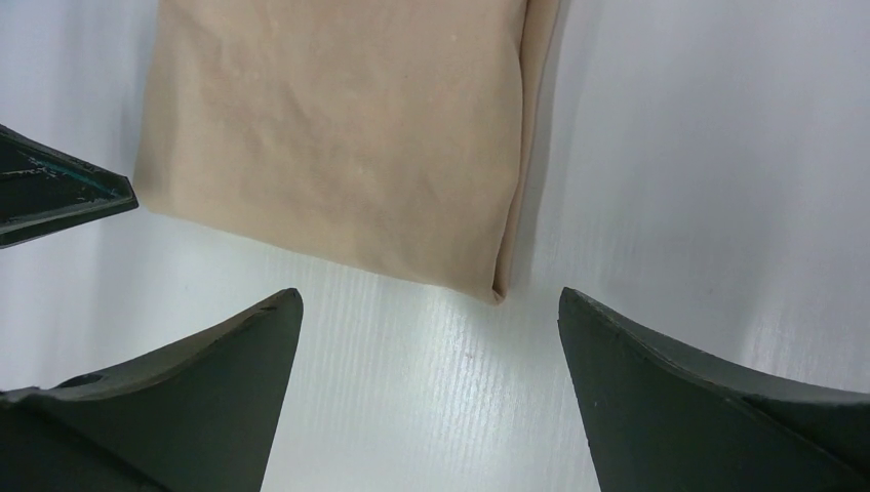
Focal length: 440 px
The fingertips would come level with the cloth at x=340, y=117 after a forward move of 11 cm.
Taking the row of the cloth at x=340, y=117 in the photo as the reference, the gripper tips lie below it.
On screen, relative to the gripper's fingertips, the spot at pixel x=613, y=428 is lower.
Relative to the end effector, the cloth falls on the left.
